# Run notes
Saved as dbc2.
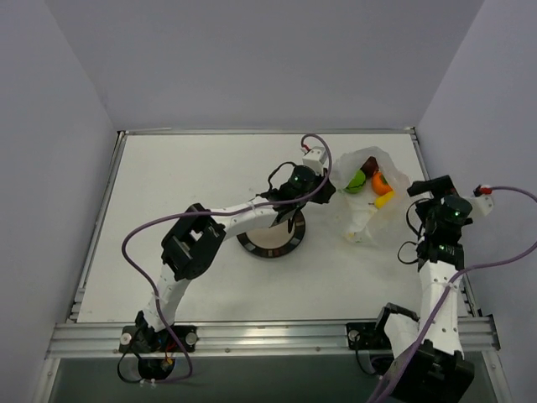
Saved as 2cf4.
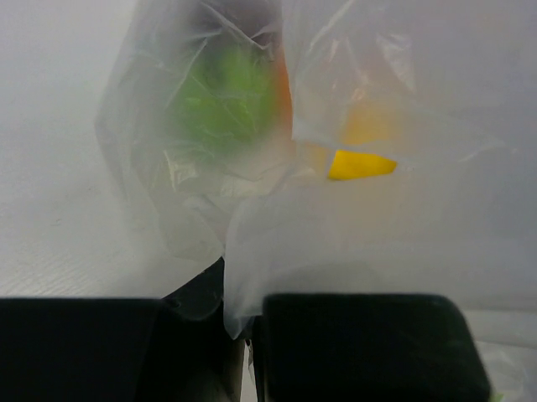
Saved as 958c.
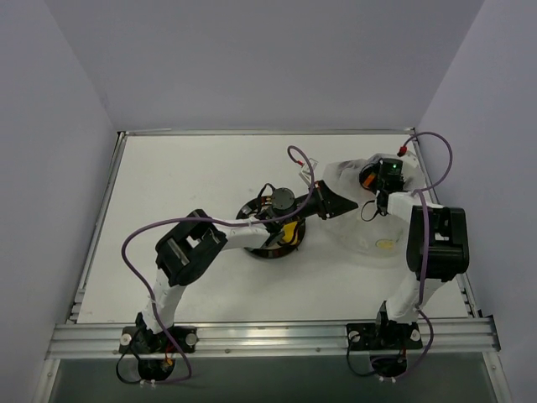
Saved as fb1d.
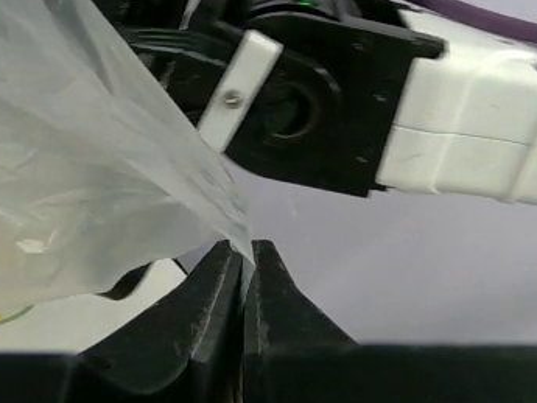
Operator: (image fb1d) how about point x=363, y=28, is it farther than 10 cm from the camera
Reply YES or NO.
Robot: YES.
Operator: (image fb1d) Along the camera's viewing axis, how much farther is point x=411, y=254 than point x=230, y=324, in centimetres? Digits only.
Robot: 53.7
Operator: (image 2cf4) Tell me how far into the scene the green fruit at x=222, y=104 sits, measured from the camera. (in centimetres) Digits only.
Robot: 28.4
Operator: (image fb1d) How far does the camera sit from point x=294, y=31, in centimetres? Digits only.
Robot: 18.5
